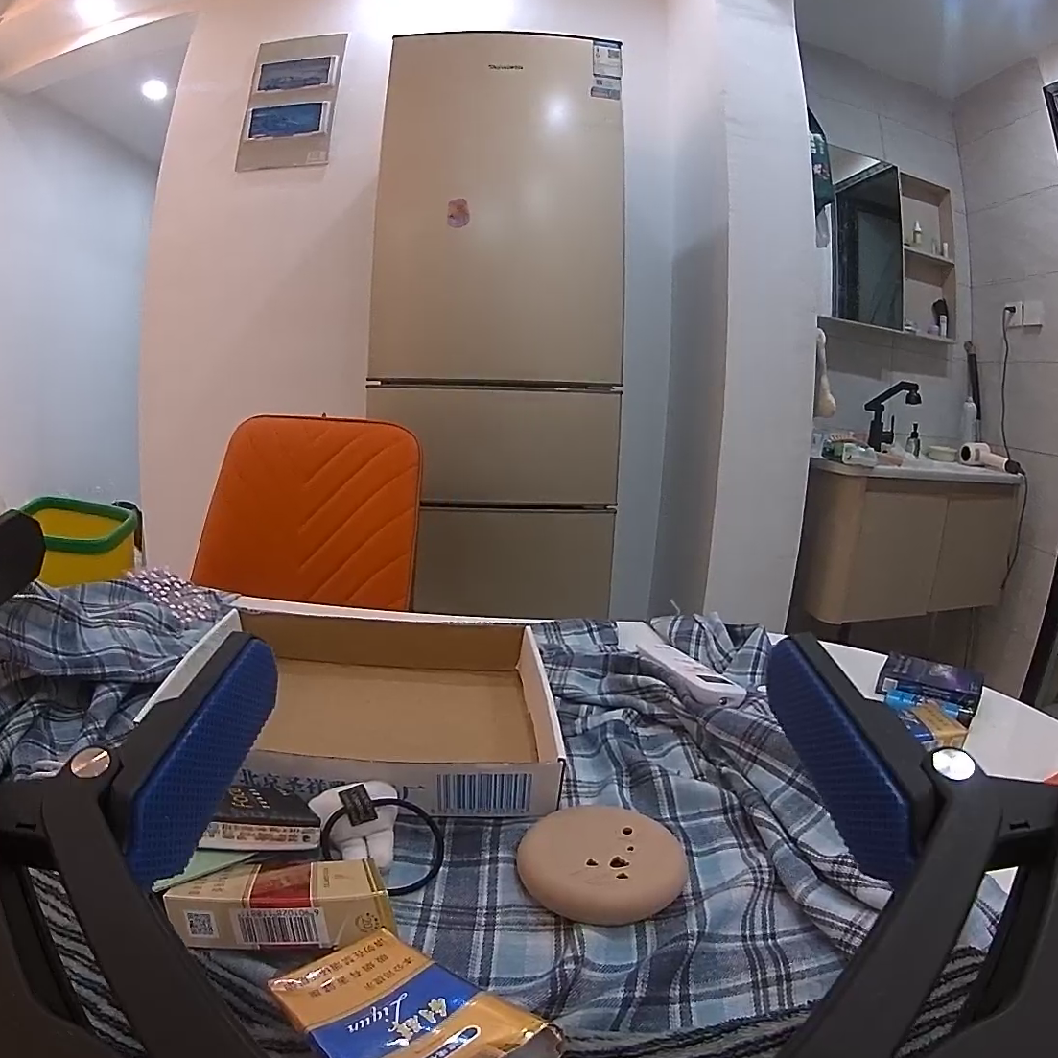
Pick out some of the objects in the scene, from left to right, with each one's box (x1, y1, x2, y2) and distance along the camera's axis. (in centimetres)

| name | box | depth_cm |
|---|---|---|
| gold cardboard box | [163, 859, 394, 950] | 15.9 |
| orange chair | [192, 416, 421, 610] | 75.8 |
| open cardboard box | [196, 598, 565, 817] | 37.9 |
| white charger | [309, 781, 399, 872] | 23.5 |
| beige refrigerator | [367, 33, 623, 618] | 113.2 |
| round beige disc | [516, 806, 688, 926] | 22.2 |
| white power strip | [617, 622, 747, 707] | 37.6 |
| blue yellow cigarette pack | [893, 701, 968, 751] | 30.5 |

